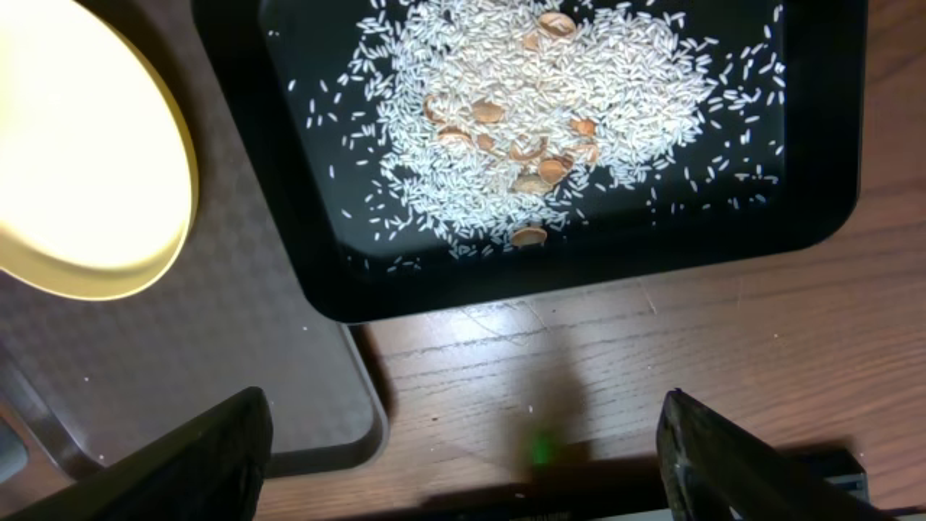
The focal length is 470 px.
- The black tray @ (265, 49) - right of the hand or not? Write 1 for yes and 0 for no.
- 0
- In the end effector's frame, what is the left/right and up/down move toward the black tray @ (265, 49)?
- 104 mm to the left, 69 mm up
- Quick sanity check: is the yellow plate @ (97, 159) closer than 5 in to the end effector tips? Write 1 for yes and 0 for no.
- 0
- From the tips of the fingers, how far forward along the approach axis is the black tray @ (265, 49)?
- 199 mm
